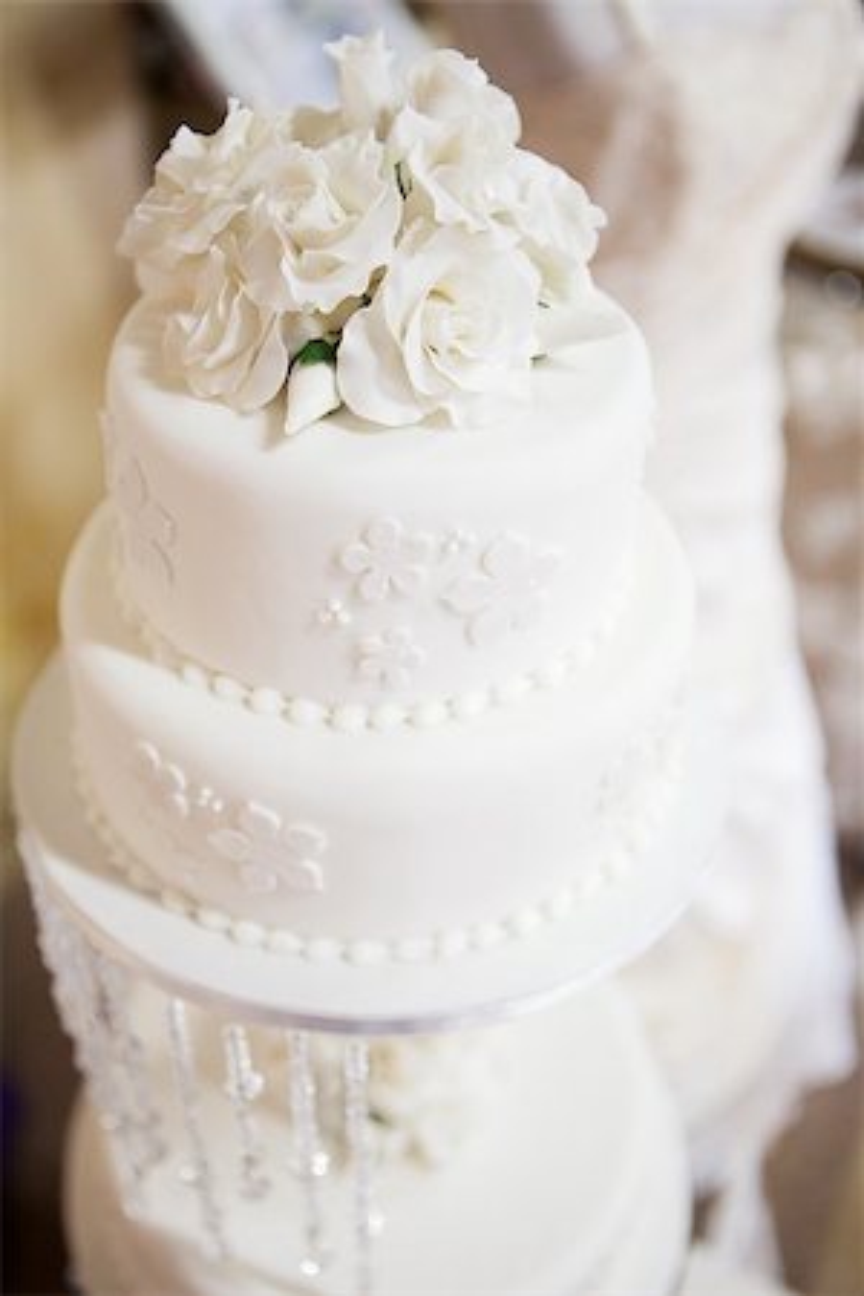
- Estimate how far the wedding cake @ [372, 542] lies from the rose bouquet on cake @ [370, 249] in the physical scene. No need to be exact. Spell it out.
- Nine centimetres.
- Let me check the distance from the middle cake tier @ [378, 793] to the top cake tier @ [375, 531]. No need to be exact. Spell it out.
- Eight centimetres.
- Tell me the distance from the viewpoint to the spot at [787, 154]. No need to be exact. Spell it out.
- One hundred nine centimetres.
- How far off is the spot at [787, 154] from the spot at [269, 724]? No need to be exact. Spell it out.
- Forty-six centimetres.
